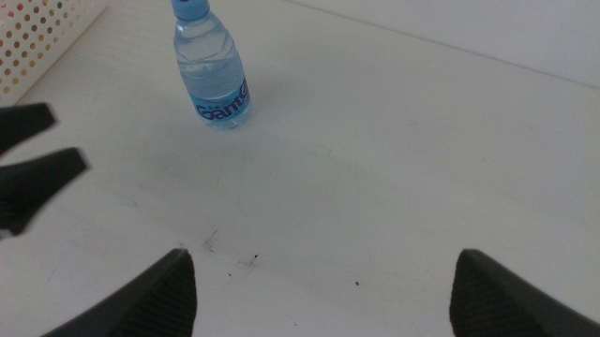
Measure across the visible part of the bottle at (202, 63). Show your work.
Physical span: about 6.3 cm
Opposite edges: (179, 70), (238, 53)
Apparent span = sqrt((238 - 179)^2 + (70 - 53)^2) = 61 px
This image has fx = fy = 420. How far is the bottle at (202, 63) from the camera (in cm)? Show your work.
Depth = focal length * physical span / apparent span = 420 * 6.3 / 61 = 43.4 cm
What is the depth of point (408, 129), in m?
0.503
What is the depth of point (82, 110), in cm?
52.8
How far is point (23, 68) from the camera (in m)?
0.527
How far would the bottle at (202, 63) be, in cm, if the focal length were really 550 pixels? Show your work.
Depth = focal length * physical span / apparent span = 550 * 6.3 / 61 = 56.8 cm
